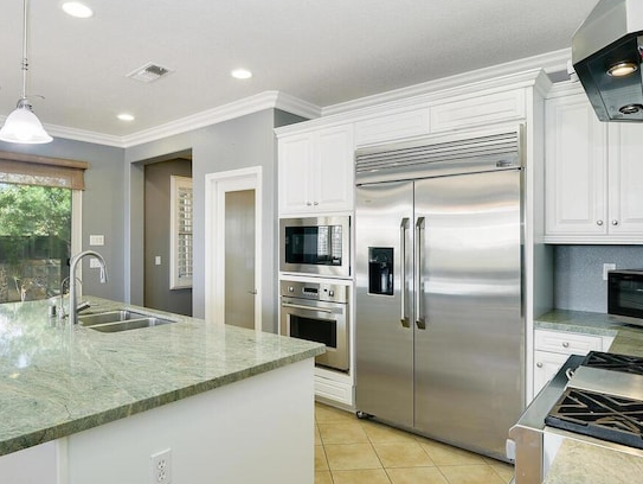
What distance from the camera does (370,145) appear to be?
325cm

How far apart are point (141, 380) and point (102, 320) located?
156 cm

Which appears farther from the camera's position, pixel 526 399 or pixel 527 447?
pixel 526 399

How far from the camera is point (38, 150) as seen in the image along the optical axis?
467 centimetres

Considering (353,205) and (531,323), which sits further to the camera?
(353,205)

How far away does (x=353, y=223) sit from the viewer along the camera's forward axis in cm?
335

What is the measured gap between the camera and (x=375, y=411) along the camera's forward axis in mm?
3223

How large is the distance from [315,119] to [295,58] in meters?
0.85

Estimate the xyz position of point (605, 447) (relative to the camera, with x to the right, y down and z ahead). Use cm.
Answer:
(61, 44, 97)

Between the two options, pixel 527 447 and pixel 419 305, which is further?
pixel 419 305

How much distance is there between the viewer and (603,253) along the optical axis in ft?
9.75

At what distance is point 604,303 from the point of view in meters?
2.96

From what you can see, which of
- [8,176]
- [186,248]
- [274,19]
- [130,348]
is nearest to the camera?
[130,348]

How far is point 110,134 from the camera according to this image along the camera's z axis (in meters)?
5.21

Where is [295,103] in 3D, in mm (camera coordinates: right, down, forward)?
(-242, -1260, 3979)

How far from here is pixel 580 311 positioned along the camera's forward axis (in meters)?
3.01

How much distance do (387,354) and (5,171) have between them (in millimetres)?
4268

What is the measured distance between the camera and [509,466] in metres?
2.71

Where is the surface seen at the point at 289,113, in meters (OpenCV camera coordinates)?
(-0.30, -1.18, 3.99)

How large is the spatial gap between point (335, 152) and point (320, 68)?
2.07 ft

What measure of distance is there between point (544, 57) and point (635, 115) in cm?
170

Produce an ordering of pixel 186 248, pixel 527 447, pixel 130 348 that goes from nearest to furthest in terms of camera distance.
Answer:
pixel 527 447, pixel 130 348, pixel 186 248

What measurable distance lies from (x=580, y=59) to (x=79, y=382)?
1.78 m
